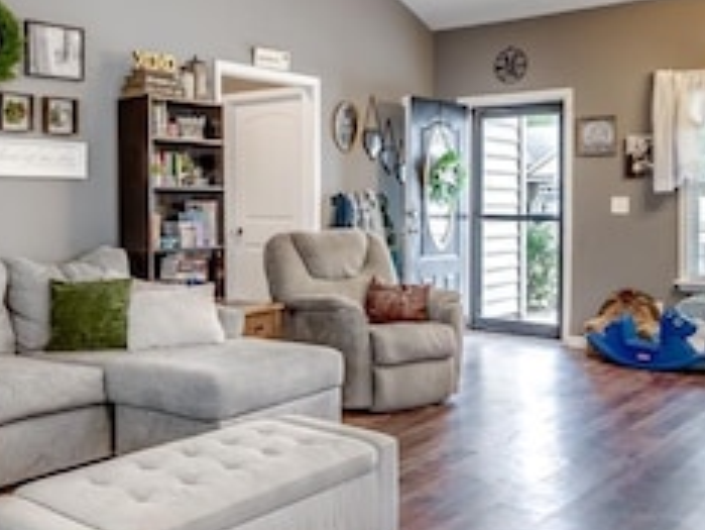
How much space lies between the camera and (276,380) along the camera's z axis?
3.71 metres

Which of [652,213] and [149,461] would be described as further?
[652,213]

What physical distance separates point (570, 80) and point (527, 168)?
0.87 meters

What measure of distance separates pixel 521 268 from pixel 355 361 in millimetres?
3356

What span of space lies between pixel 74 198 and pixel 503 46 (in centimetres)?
427

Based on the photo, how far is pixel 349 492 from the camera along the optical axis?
263 centimetres

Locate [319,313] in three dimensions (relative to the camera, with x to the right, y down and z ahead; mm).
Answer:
(-222, 267, 4919)

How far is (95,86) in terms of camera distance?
4699mm

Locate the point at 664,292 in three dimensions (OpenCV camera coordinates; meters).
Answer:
(2.31, 0.18, 6.82)

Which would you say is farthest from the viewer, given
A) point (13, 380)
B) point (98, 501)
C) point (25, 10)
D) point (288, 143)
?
point (288, 143)

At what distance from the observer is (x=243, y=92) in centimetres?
642

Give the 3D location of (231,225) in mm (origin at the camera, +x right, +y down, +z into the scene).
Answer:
(-958, -313, 6397)

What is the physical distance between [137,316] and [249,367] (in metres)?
0.76

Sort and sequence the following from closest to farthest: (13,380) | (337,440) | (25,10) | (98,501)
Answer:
(98,501) → (337,440) → (13,380) → (25,10)

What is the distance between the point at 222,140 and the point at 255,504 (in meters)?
3.35

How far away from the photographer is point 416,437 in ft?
14.4

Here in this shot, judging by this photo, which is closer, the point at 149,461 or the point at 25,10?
the point at 149,461

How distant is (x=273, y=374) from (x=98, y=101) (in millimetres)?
2083

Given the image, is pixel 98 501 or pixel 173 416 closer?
pixel 98 501

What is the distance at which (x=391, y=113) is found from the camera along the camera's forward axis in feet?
23.5

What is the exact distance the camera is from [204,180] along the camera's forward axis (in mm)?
5279

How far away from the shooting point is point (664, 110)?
6613 millimetres

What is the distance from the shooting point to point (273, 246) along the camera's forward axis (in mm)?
5186
